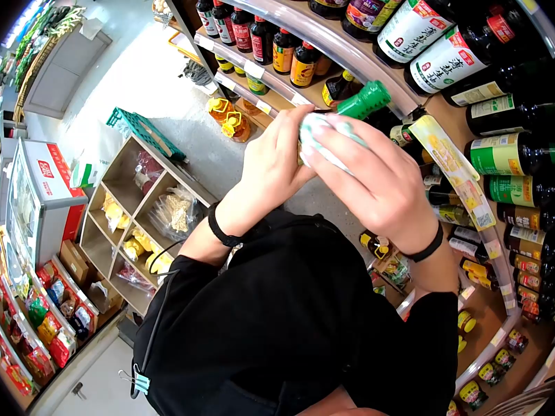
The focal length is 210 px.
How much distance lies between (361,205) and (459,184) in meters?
0.310

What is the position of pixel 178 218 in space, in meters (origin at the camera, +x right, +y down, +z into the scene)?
(-0.472, 0.048, 0.945)

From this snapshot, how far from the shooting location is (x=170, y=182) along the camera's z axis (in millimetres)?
942

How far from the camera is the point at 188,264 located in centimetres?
34.0

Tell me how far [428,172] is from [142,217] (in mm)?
1179

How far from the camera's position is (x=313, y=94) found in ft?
2.032

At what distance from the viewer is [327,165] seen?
18.6 cm

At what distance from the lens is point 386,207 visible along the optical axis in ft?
0.535

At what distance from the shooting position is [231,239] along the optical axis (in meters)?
0.348

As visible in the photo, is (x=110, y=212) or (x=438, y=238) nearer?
(x=438, y=238)

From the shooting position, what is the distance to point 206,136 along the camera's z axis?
5.049 feet

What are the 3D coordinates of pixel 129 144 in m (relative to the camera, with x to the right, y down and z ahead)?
(-0.757, -0.324, 0.863)

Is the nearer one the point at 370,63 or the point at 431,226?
the point at 431,226

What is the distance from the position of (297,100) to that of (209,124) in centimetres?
116.4

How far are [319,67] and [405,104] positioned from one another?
326mm

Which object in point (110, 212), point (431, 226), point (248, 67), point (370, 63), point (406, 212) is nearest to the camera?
point (406, 212)

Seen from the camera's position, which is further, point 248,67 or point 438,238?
point 248,67

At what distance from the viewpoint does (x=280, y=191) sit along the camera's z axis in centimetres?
27.7

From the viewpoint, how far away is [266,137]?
0.863 ft

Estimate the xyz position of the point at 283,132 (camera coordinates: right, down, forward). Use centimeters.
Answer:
(0.7, -9.1, 24.7)

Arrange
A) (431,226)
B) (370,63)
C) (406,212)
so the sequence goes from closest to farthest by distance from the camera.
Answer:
1. (406,212)
2. (431,226)
3. (370,63)

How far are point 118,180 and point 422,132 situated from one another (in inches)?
48.26

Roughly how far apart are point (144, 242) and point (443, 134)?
115.2cm
